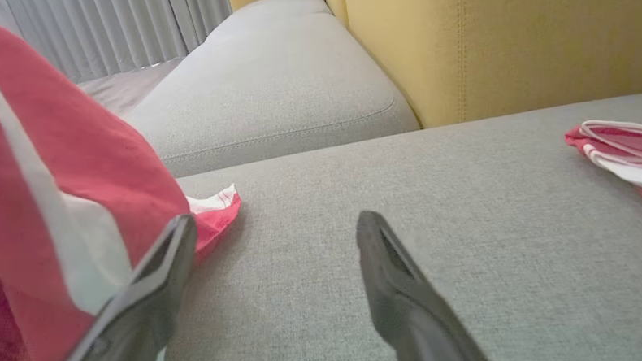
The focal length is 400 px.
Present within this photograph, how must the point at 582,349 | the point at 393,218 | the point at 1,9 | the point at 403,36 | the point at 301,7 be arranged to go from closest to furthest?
the point at 582,349
the point at 393,218
the point at 403,36
the point at 301,7
the point at 1,9

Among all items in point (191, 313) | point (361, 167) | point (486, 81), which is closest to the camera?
point (191, 313)

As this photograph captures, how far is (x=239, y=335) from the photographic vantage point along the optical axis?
0.668ft

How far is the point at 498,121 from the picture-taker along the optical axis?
40.3 cm

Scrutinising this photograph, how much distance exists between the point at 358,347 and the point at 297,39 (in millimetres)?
967

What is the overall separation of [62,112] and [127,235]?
2.53 inches

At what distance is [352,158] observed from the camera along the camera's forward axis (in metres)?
0.37

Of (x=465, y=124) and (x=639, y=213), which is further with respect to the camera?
(x=465, y=124)

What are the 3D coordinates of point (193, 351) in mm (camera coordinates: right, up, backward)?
(-66, -89, -199)

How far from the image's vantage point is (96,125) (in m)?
0.17

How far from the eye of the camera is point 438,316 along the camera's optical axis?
76 mm

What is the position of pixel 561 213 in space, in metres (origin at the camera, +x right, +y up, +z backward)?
(0.141, -0.020, -0.252)

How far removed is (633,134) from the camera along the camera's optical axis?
0.861ft

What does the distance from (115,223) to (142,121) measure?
62.5 centimetres

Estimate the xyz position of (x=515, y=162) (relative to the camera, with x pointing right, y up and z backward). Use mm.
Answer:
(143, 13, -316)

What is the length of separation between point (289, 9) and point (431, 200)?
1722 mm

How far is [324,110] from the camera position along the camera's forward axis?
23.90 inches

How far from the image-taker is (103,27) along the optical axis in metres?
3.50

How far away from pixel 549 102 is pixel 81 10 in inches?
159.39

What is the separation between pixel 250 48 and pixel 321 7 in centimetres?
79.6

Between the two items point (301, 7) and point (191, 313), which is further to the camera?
point (301, 7)

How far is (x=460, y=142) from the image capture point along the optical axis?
36.5 cm

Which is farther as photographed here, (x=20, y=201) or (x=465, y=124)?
(x=465, y=124)
